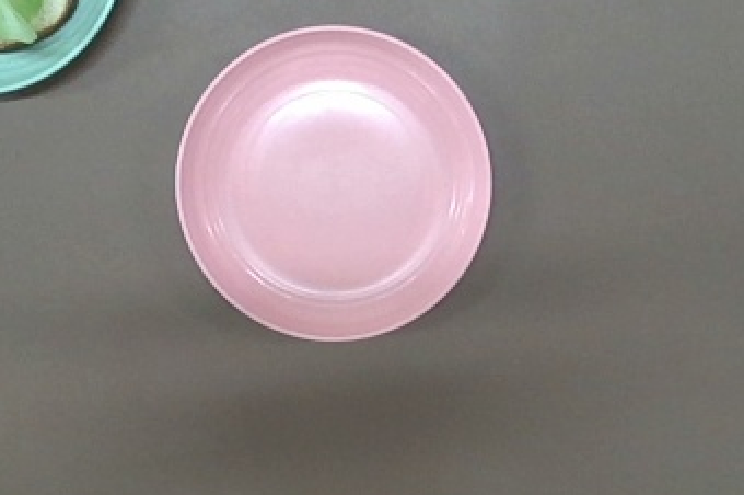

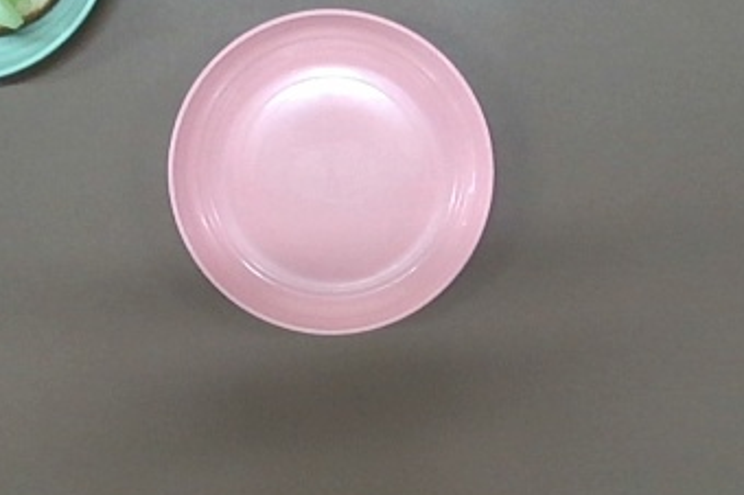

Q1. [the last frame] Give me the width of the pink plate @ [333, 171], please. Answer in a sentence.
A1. Width-wise, the pink plate @ [333, 171] comes in at 19.8 cm.

